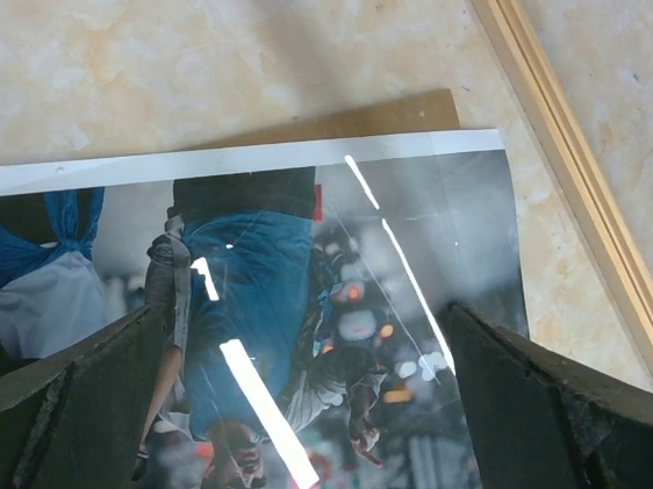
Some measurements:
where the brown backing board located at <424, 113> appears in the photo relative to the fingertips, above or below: Above.
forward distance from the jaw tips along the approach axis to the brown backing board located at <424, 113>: 211 millimetres.
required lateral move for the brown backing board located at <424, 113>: Right.
